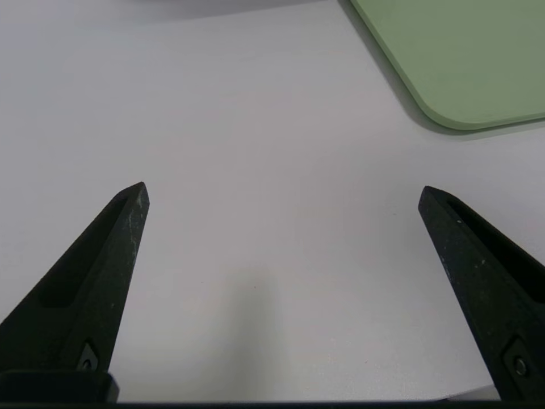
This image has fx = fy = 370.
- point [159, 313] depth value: 0.217 metres.
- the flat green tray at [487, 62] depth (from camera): 0.342 metres.
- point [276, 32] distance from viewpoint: 0.374 metres.
